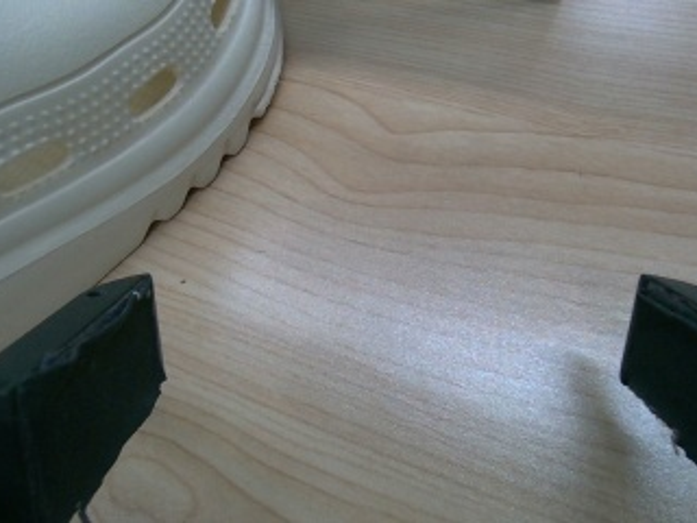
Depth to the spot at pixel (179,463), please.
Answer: Looks like 11.6 cm.
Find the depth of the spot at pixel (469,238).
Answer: The spot at pixel (469,238) sits about 13.2 cm away.
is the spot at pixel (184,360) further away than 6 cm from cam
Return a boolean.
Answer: True
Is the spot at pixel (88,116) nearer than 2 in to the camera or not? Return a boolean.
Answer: False
